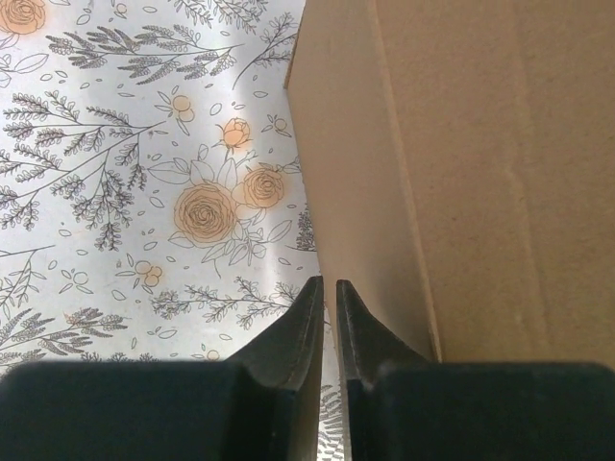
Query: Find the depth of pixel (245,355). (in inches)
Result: roughly 3.2 inches
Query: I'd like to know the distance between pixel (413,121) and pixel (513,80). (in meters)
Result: roughly 0.028 meters
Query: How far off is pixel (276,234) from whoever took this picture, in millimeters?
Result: roughly 278 millimeters
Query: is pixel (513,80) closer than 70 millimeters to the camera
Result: nope
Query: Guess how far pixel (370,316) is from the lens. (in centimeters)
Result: roughly 10.4 centimeters
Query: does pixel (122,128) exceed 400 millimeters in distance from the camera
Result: nope
